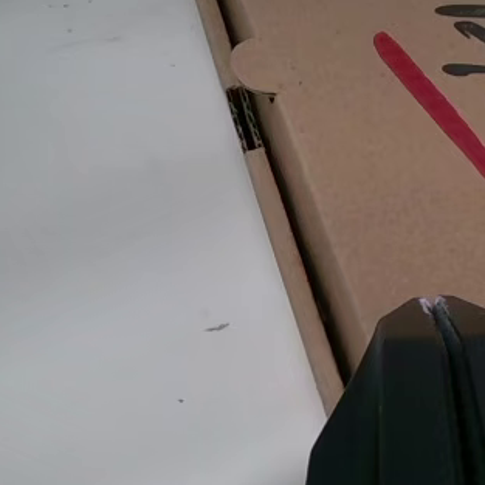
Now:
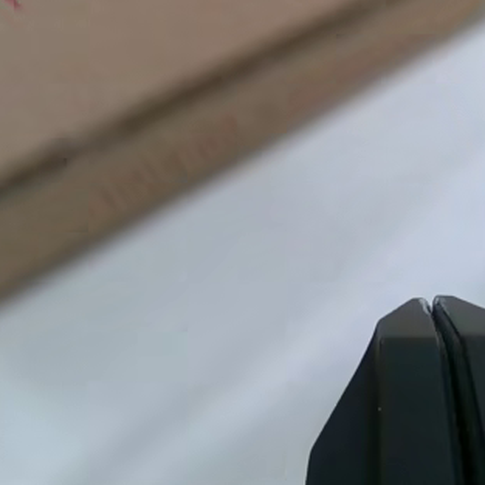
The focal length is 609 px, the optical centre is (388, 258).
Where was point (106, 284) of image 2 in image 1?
out of view
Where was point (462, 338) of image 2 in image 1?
on the gripper
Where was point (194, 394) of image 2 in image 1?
out of view
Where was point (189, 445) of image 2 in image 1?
out of view
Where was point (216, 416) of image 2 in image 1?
out of view
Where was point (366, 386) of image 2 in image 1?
on the gripper
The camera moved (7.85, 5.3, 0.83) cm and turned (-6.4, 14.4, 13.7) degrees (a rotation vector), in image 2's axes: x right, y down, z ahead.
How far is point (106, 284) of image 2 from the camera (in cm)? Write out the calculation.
Same point in image 1: out of view, so can't triangulate
Depth: about 17.6 cm
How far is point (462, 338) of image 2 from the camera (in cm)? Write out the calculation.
Same point in image 1: it moves with the camera, so can't triangulate
Depth: about 7.5 cm
